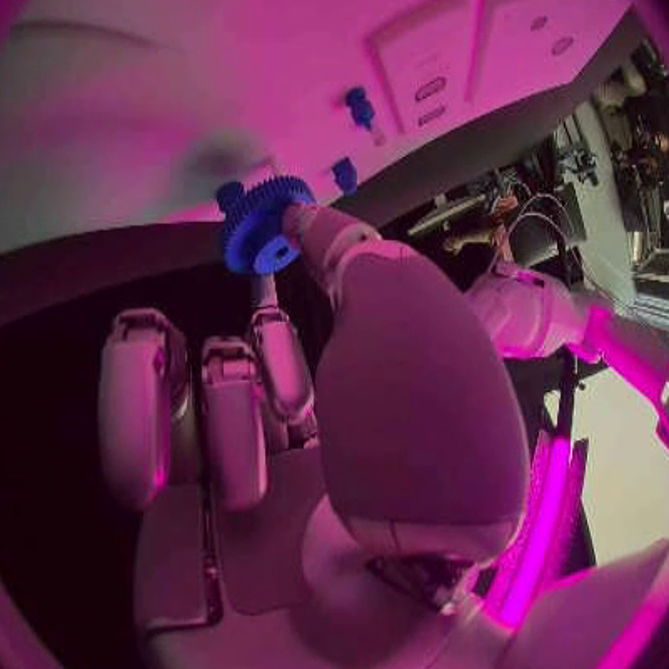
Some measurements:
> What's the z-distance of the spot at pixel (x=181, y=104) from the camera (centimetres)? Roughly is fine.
6 centimetres.
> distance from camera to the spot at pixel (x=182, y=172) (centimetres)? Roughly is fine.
10 centimetres.
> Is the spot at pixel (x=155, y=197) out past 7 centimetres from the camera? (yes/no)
Yes.
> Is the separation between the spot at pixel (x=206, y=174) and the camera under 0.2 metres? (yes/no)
Yes.
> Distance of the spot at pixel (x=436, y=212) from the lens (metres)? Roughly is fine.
1.34 metres.
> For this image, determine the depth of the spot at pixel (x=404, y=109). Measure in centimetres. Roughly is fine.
12 centimetres.
